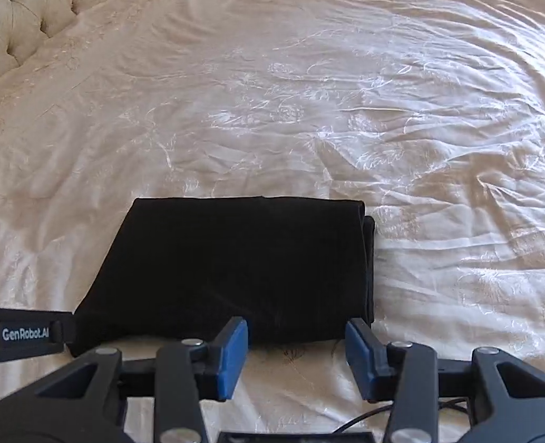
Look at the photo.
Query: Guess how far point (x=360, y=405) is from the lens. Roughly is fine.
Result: 29 centimetres
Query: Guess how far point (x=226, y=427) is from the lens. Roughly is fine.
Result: 28 centimetres
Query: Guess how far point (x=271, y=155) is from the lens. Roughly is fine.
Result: 51 centimetres
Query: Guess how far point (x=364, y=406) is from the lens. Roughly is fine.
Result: 29 centimetres
